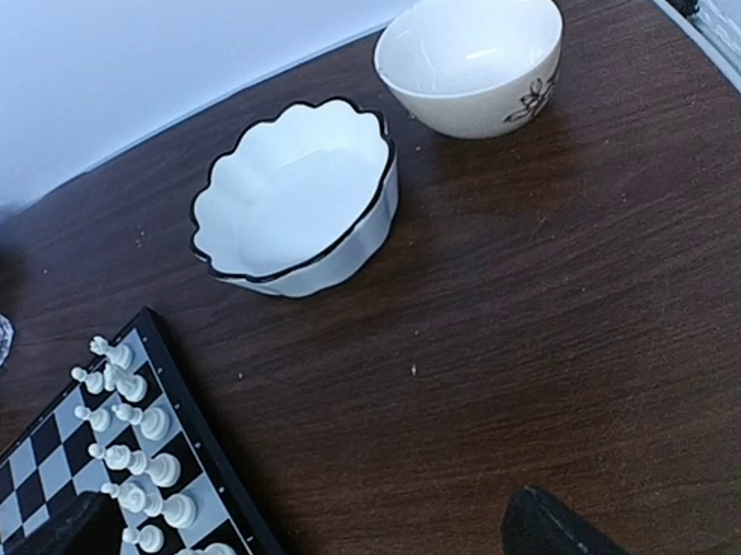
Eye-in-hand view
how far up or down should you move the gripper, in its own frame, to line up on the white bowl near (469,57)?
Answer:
up by 81 mm
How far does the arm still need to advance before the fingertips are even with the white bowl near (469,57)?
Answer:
282 mm
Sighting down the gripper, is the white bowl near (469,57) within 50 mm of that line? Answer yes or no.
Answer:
no
